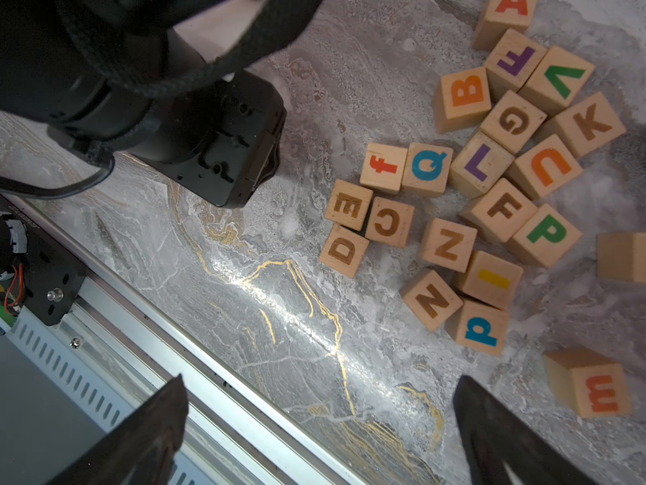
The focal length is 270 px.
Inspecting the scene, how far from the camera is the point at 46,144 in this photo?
0.290 metres

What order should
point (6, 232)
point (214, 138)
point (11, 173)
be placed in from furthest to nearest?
1. point (11, 173)
2. point (6, 232)
3. point (214, 138)

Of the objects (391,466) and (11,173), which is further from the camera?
(11,173)

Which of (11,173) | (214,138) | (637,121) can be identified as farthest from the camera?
(11,173)

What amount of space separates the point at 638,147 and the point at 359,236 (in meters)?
0.208

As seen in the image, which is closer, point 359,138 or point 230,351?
point 359,138

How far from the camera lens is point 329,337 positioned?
238mm

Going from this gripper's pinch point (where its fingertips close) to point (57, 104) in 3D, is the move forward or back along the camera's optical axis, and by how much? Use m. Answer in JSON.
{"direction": "back", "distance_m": 0.017}

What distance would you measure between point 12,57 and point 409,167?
0.192m

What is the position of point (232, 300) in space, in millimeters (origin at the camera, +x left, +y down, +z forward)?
(85, 50, 253)

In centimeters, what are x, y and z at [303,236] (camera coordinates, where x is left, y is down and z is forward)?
(1.7, -0.6, 24.1)

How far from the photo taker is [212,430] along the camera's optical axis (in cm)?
25.7

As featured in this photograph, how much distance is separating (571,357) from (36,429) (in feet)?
1.649

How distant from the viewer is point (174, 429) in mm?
91

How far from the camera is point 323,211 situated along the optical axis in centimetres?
23.8

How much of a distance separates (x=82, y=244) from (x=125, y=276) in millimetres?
62

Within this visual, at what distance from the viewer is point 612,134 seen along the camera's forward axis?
0.177 metres

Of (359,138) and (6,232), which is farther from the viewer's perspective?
(6,232)

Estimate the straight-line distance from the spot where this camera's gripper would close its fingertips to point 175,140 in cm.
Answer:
11.9

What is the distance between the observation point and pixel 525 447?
0.065m

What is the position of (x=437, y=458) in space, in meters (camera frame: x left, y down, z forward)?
(-0.091, 0.161, 0.223)

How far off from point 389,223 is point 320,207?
6.6 cm

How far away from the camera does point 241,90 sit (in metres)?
0.141

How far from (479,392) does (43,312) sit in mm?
392

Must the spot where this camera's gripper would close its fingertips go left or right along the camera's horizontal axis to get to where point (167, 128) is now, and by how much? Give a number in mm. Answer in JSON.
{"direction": "left", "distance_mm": 66}

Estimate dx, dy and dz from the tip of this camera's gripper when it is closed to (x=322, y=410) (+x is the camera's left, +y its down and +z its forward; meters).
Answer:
(-0.001, 0.087, 0.143)

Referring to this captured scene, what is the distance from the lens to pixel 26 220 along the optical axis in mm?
291
